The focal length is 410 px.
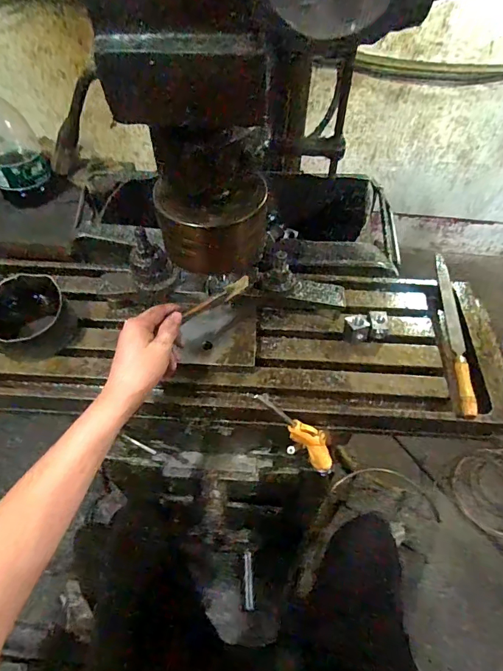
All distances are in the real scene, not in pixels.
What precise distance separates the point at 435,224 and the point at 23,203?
1674 mm

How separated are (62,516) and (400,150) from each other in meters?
1.664

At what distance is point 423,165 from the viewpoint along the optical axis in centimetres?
160.2

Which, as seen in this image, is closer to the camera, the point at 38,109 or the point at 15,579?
the point at 15,579

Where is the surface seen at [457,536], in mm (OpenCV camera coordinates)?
(638, 621, 1255)

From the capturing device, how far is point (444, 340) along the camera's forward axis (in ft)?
1.918

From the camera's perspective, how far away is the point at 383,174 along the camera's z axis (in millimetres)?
1647

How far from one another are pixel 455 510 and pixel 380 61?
1.451 m

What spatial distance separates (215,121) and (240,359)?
0.278 meters

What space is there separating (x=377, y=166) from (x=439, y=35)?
0.454m

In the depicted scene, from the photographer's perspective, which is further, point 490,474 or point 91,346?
point 490,474

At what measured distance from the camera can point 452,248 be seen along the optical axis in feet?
6.334

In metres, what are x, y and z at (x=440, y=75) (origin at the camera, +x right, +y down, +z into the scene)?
(0.621, -0.852, 1.331)

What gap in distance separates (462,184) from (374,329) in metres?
1.423

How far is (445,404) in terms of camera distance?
21.42 inches

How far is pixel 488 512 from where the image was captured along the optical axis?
124.2 cm

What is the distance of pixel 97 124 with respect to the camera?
62.73 inches

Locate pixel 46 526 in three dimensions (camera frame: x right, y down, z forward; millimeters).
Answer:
(-176, 164, 348)

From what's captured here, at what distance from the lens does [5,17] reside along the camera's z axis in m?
1.402

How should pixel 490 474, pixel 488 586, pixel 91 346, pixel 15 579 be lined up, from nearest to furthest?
pixel 15 579, pixel 91 346, pixel 488 586, pixel 490 474

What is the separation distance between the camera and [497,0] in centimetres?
116.1

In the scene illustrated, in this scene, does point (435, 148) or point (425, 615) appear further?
point (435, 148)

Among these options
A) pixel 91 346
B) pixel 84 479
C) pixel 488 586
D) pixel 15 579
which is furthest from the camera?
pixel 488 586
